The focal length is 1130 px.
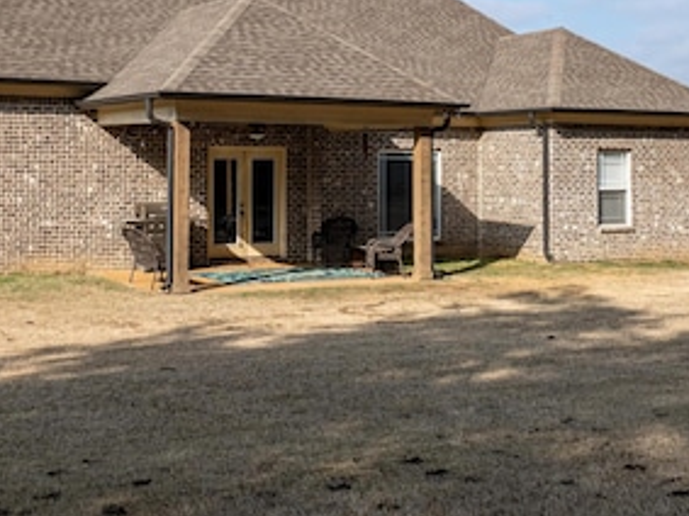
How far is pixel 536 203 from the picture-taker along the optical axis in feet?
76.1

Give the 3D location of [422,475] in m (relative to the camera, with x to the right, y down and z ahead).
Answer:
(0.45, 1.26, 6.77)

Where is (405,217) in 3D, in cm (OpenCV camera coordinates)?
(124, -84, 2314)

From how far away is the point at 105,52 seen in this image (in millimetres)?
20534

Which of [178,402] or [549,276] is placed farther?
[549,276]

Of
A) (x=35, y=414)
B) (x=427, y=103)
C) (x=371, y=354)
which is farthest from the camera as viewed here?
(x=427, y=103)

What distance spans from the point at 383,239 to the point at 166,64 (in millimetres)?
5127

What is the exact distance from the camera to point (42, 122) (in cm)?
1946

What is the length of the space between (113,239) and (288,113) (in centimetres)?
465

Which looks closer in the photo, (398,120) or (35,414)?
(35,414)

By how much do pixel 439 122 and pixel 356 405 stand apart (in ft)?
37.8

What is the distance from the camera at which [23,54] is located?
1954 centimetres

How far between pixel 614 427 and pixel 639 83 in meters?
17.7

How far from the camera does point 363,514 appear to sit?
5.98m

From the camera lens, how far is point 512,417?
8.43 metres

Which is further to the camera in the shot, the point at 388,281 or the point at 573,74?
the point at 573,74

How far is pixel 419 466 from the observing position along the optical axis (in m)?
7.01

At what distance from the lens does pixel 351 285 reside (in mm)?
18314

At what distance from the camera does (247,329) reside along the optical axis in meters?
13.6

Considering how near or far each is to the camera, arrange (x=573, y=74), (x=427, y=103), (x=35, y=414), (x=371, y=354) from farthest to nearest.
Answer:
(x=573, y=74), (x=427, y=103), (x=371, y=354), (x=35, y=414)

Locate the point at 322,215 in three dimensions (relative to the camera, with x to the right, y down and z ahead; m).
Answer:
(-0.43, -0.84, 21.88)

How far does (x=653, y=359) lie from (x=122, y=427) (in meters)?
5.43

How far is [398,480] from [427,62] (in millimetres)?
18813
